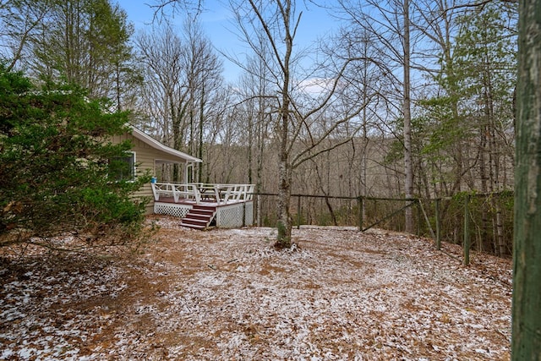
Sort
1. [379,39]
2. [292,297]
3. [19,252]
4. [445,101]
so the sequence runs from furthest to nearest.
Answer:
[379,39] > [445,101] > [19,252] > [292,297]

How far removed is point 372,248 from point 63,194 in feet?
19.4

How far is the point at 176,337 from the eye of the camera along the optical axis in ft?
8.22

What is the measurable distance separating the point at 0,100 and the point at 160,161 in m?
11.0

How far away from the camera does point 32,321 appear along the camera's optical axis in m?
2.62

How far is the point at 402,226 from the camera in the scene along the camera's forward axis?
11641mm

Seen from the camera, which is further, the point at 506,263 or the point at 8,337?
the point at 506,263

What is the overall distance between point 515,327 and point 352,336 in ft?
6.50

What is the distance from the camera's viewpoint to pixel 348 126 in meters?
11.9

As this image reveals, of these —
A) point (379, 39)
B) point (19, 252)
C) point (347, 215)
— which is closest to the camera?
point (19, 252)

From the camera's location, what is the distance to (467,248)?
471 centimetres

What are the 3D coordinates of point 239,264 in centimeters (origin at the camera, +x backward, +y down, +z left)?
(-468, 153, 56)

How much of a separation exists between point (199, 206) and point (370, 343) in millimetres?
7941

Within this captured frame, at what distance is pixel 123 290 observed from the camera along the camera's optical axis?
11.4 feet

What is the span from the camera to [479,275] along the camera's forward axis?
428 cm

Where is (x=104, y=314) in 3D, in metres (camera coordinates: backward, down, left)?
(-2.86, 1.50, 1.86)

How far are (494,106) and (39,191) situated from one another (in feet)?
25.3

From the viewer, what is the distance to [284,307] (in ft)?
10.3

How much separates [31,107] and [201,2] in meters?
2.43

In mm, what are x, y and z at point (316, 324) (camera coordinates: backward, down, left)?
(-2758, 1552, -498)

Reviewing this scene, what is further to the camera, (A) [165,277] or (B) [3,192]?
(A) [165,277]

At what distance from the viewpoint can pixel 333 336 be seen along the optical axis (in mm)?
2537

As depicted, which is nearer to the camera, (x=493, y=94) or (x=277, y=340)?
(x=277, y=340)
